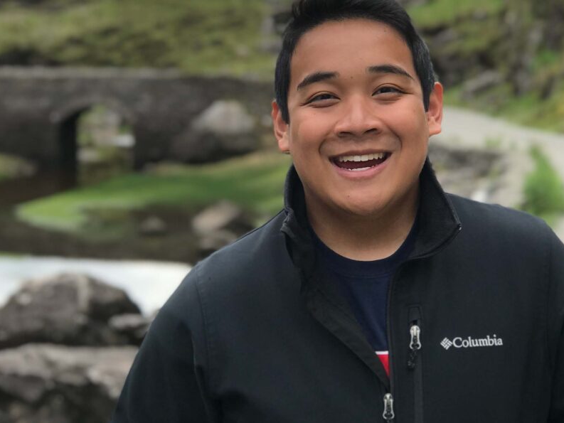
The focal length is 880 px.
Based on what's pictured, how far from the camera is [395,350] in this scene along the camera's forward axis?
2.27 m

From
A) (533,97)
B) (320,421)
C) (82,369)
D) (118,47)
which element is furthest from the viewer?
(118,47)

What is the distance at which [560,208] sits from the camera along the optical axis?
1120 cm

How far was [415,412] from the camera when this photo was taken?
88.4 inches

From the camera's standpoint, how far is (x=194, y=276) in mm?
2434

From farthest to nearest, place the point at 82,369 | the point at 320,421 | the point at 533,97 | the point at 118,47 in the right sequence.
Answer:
the point at 118,47 → the point at 533,97 → the point at 82,369 → the point at 320,421

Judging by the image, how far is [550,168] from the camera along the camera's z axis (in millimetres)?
13988

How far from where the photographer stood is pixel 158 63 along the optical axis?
119ft

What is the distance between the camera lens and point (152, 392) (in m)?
2.40

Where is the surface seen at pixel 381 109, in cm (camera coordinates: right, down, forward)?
(26, -27, 234)

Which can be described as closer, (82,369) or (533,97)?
(82,369)

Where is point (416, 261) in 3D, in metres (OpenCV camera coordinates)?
(0.36, 0.14, 2.36)

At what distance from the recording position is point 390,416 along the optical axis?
2230mm

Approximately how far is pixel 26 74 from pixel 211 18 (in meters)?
9.41

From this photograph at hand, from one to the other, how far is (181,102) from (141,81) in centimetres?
200

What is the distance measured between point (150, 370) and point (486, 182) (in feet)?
42.6

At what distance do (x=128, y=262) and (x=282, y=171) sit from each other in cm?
685

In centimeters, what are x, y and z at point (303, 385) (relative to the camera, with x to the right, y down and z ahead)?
(6, 45, 227)

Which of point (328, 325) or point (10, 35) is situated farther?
point (10, 35)

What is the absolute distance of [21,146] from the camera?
32512 millimetres

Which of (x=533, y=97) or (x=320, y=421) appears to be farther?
(x=533, y=97)

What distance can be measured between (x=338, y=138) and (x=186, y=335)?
669mm

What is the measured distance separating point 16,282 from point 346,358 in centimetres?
2331
